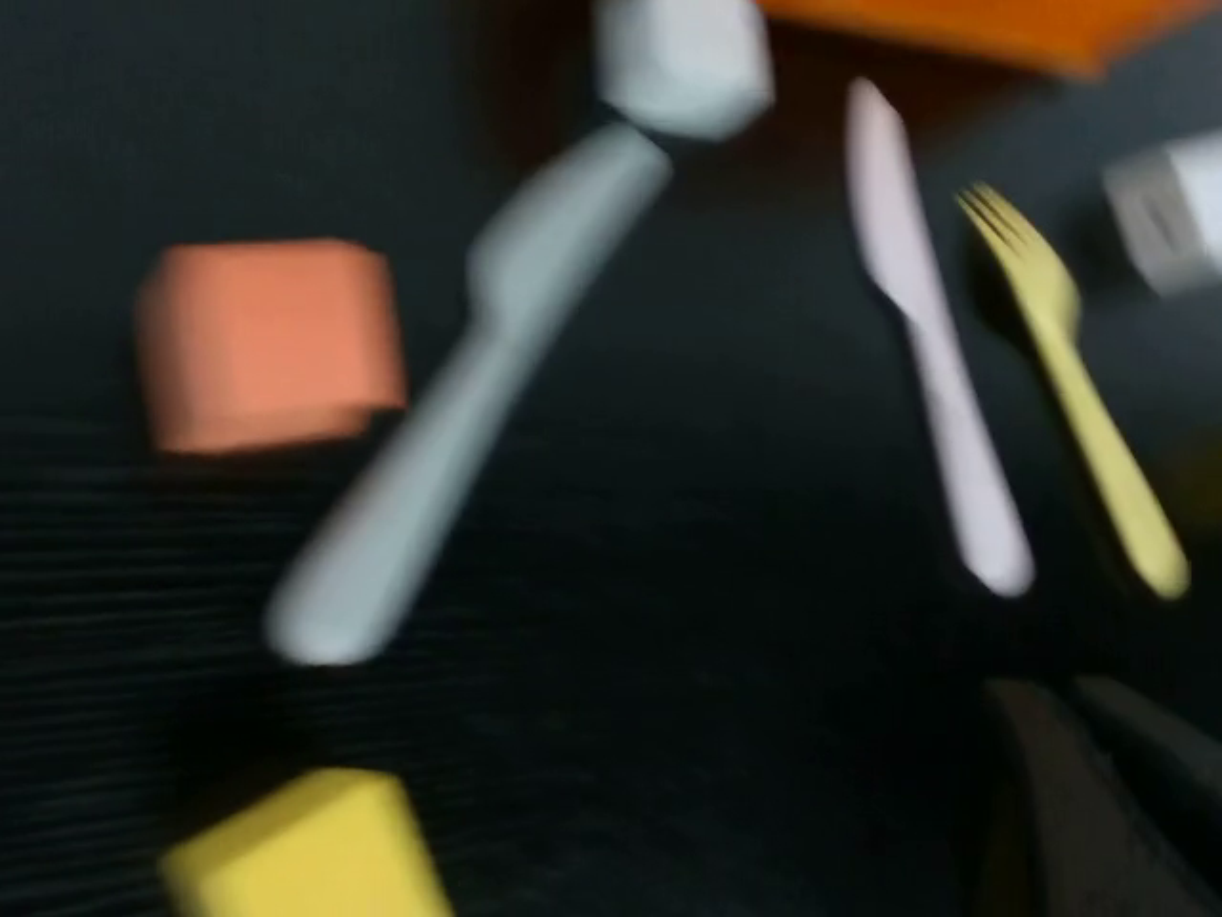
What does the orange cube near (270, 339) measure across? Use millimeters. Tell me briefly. Probably around 63 mm.
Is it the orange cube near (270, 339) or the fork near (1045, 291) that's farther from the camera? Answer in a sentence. The fork is further.
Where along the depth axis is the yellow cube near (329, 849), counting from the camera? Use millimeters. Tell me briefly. Close to 226 mm.
